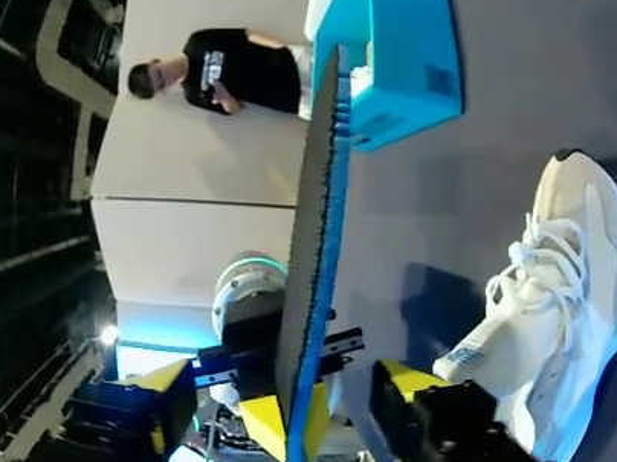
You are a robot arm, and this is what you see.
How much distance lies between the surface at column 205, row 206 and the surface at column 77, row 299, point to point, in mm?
My estimate is 4932 mm.
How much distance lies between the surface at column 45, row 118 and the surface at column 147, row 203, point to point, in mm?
My estimate is 4049 mm.
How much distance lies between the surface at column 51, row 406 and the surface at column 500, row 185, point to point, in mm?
My estimate is 6173 mm.
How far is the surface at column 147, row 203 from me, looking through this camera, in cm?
Its depth is about 154.1 cm.
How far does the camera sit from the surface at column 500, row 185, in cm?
It's about 32.6 cm away.
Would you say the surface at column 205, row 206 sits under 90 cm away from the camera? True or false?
False.
